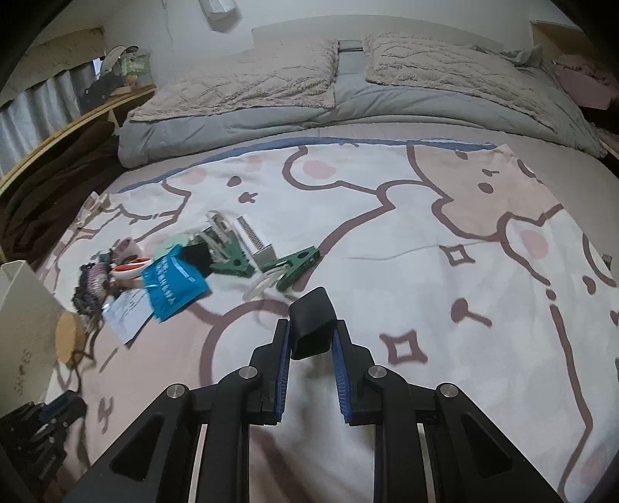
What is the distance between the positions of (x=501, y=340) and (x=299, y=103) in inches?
25.97

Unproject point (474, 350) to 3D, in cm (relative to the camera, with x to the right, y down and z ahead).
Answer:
(10.8, 5.6, 12.3)

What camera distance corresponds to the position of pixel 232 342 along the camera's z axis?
16.1cm

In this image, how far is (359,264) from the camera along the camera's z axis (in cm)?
19.5

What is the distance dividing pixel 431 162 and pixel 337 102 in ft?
1.261

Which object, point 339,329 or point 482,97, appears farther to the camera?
point 482,97

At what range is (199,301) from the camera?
195 millimetres

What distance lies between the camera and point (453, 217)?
0.216 meters

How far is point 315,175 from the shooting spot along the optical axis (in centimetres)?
30.2

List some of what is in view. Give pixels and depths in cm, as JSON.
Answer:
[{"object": "white paper sachet", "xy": [130, 313], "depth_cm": 19.1}, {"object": "grey duvet", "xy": [348, 97], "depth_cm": 52.3}, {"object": "blue packet", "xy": [172, 286], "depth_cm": 19.0}, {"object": "green clothespin", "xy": [296, 267], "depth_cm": 19.7}, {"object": "black clip", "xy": [312, 323], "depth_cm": 11.4}]

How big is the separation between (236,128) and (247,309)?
23.20 inches

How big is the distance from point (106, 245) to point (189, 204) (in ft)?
0.631

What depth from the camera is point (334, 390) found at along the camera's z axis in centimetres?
12.8

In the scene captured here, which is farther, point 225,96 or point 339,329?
point 225,96

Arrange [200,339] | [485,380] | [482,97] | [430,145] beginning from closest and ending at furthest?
[485,380], [200,339], [430,145], [482,97]

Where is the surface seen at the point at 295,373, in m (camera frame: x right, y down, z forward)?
(-0.010, 0.067, 0.139)

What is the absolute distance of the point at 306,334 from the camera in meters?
0.111

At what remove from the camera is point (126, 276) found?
21.0cm
